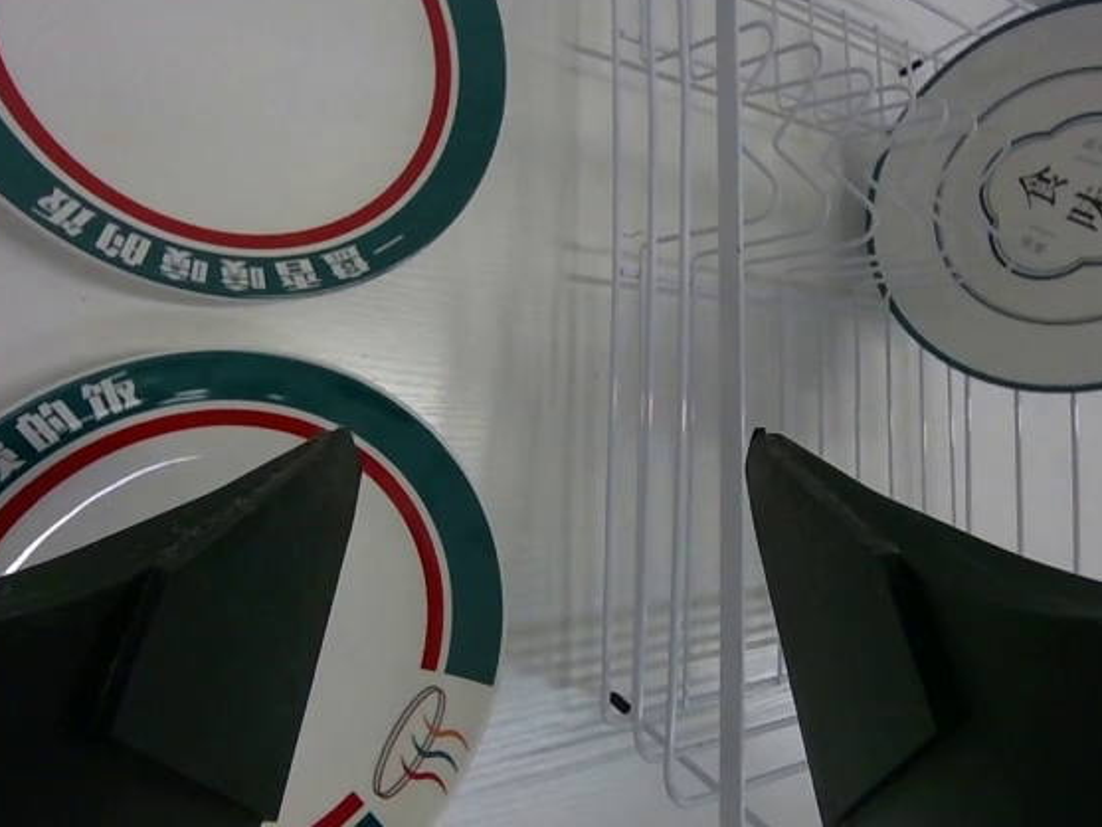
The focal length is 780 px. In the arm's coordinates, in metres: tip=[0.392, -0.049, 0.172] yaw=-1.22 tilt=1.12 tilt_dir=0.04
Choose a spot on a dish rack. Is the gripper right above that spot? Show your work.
Dish rack: pixel (762, 80)
Spot straight below the gripper: (324, 462)
Error right in the image ≈ 0.228 m
Error up in the image ≈ 0.212 m
Image right, in the arm's axes = (cos(yaw), sin(yaw)) = (cos(-1.22), sin(-1.22)) = (0.344, -0.939)
Image up, in the arm's axes = (-sin(yaw), cos(yaw)) = (0.939, 0.344)
Move = error right × image right + error up × image up = 0.228 × (0.344, -0.939) + 0.212 × (0.939, 0.344) = (0.277, -0.141) m
Goal = tip + move = (0.392, -0.049) + (0.277, -0.141) = (0.669, -0.190) m
Length of the move = √(0.277² + (-0.141)²) = 0.311 m
Lined up (within 0.02 m)? 0.311 ≥ 0.02, so no
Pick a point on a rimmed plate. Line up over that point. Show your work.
Rimmed plate: pixel (1053, 232)
Spot straight below the gripper: (324, 462)
Error right in the image ≈ 0.338 m
Error up in the image ≈ 0.117 m
Image right, in the arm's axes = (cos(yaw), sin(yaw)) = (cos(-1.22), sin(-1.22)) = (0.344, -0.939)
Image up, in the arm's axes = (-sin(yaw), cos(yaw)) = (0.939, 0.344)
Move = error right × image right + error up × image up = 0.338 × (0.344, -0.939) + 0.117 × (0.939, 0.344) = (0.226, -0.277) m
Goal = tip + move = (0.392, -0.049) + (0.226, -0.277) = (0.618, -0.326) m
Length of the move = √(0.226² + (-0.277)²) = 0.357 m
Lined up before moving (within 0.02 m)? 0.357 ≥ 0.02, so no
